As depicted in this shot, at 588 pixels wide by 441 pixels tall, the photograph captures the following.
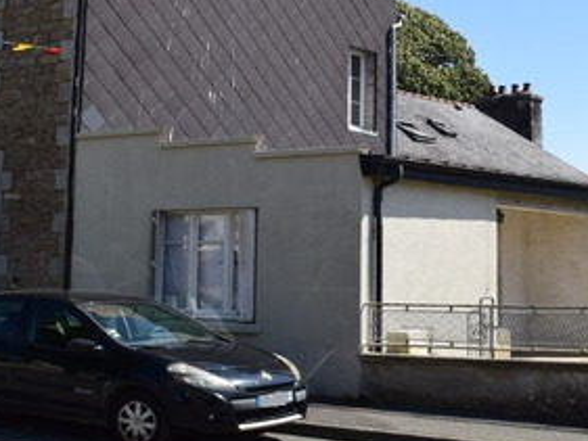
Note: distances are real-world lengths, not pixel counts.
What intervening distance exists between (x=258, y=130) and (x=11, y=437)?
8372 mm

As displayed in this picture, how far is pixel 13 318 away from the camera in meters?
11.8

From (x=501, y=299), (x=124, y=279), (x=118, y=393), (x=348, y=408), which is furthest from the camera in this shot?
(x=501, y=299)

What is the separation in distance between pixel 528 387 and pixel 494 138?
1038 centimetres

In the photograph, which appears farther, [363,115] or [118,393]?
[363,115]

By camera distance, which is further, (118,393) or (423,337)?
(423,337)

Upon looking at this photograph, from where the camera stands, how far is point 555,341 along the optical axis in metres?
12.7

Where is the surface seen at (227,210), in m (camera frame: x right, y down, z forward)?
(-0.82, -0.13, 14.84)

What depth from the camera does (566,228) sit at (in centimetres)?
2041

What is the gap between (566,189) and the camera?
18404 mm

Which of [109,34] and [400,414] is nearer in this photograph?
[400,414]

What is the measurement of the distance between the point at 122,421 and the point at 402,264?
5.05 m

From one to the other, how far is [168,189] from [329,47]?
600cm

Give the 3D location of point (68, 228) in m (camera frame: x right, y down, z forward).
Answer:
(-2.96, 0.10, 16.02)

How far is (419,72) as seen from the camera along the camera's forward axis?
41948 mm

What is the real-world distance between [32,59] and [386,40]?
727cm

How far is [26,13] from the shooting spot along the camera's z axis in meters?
16.8

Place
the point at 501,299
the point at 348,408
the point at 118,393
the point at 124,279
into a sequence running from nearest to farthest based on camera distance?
the point at 118,393
the point at 348,408
the point at 124,279
the point at 501,299

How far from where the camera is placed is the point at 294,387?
11.1 m

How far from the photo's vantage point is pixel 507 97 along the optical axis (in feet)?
87.1

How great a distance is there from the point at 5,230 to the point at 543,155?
1034 centimetres

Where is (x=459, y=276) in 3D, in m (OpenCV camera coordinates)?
(2.21, 0.75, 15.96)

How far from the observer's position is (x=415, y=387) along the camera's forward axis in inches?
514
